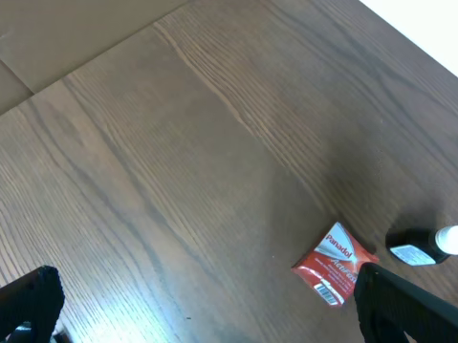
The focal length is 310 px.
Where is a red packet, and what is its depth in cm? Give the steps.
Location: (329, 267)
Opposite edges: (315, 289), (358, 243)
Span in pixels = sqrt((358 - 315)^2 + (289 - 243)^2) = 63 px
Actual span ≈ 8.3 cm
Distance from the camera = focal length * actual span / span in pixels = 310 * 8.3 / 63 = 40.8 cm
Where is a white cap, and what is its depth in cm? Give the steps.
Location: (454, 237)
Opposite edges: (455, 225), (455, 254)
Span in pixels = 254 - 225 = 29 px
Actual span ≈ 3.1 cm
Distance from the camera = focal length * actual span / span in pixels = 310 * 3.1 / 29 = 33.1 cm
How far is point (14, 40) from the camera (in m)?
0.50
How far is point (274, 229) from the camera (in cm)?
44.8
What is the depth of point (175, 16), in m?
0.58
